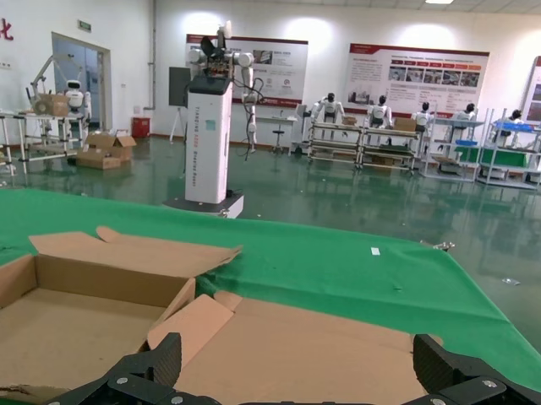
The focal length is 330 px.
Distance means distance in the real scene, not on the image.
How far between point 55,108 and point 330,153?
15.015ft

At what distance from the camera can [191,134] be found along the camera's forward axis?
2.49 meters

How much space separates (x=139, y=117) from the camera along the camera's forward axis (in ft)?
22.35

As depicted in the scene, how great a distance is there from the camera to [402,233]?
317.5 cm

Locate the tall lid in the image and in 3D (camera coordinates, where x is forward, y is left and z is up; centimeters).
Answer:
(321,338), at (41.1, -6.1, -16.8)

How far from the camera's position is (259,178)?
473.6 centimetres

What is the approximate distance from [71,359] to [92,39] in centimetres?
676.2

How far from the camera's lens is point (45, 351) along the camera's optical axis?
36.2 centimetres

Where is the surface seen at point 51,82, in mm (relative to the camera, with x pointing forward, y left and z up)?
(5101, 3433, 1909)

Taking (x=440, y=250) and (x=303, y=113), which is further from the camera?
(x=303, y=113)

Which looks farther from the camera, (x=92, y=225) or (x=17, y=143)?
(x=17, y=143)

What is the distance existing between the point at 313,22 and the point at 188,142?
202.37 inches

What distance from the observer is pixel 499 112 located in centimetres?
629.1

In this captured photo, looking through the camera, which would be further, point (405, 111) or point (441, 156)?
point (405, 111)

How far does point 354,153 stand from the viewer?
645.2 cm

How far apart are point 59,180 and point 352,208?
11.340ft

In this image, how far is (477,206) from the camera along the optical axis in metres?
4.28

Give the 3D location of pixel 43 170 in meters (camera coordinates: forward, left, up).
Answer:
(4.176, 2.915, 0.430)
